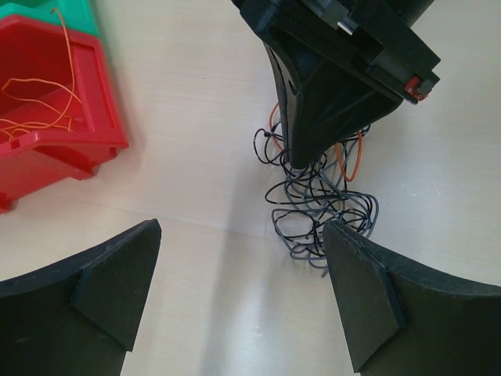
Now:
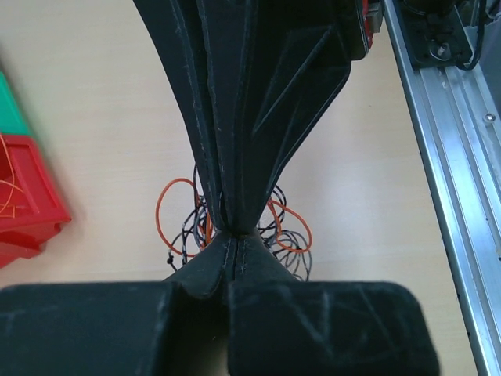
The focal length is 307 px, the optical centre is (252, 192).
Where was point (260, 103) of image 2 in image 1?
moved
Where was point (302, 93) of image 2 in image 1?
moved
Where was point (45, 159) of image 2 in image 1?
[111, 69]
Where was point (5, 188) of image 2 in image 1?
[64, 94]
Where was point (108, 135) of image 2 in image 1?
[184, 51]
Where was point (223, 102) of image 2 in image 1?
moved
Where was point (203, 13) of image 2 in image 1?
moved
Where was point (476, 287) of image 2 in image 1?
out of view
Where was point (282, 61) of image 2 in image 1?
moved
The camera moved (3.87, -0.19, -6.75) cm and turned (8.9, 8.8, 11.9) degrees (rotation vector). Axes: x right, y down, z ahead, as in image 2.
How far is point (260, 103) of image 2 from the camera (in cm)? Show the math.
Same point in image 1: it moved, so can't triangulate
Estimated depth: about 10.3 cm
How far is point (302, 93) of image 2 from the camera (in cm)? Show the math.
Same point in image 1: it moved, so can't triangulate
Estimated depth: about 12.0 cm
